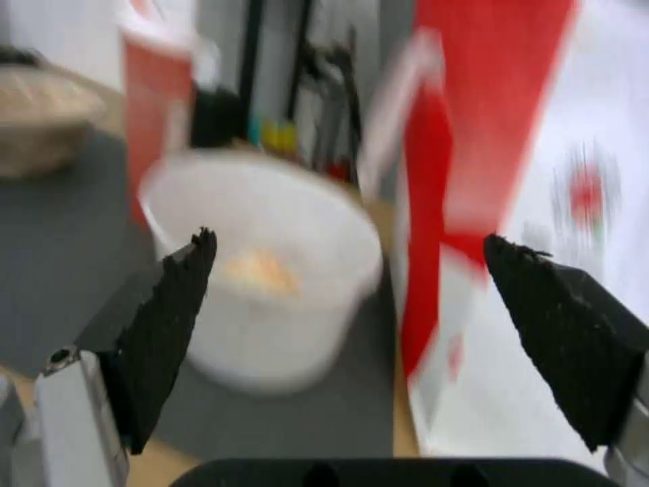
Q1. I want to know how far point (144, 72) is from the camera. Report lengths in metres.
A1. About 0.342 m.

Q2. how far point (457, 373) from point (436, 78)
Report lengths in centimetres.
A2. About 16.7 cm.

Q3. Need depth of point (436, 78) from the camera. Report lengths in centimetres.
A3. About 24.0 cm.

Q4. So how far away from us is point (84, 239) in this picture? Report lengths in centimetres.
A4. About 36.8 cm.

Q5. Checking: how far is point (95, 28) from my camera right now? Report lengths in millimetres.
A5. About 800 mm.

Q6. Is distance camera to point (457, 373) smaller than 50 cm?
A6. Yes.

